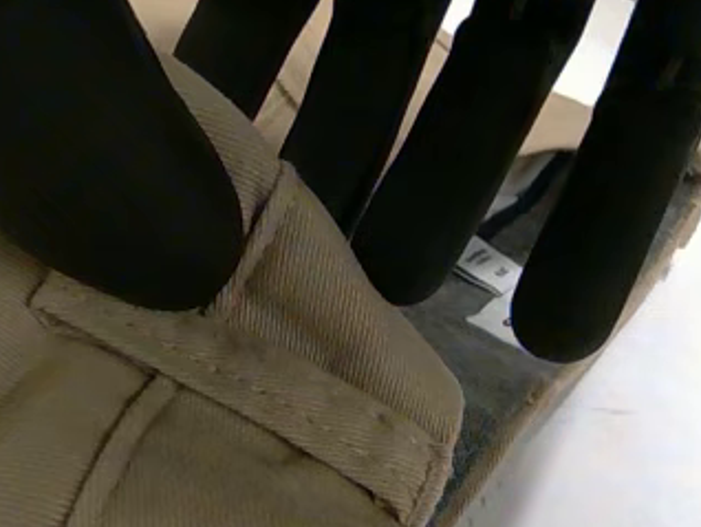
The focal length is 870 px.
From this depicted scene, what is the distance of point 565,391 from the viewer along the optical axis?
208 mm

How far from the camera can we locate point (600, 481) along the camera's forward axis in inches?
7.40

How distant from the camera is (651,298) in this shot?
26.5 centimetres

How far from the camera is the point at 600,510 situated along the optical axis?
0.18 meters

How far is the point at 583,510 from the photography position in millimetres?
179

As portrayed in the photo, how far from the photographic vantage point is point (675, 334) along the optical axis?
0.25m
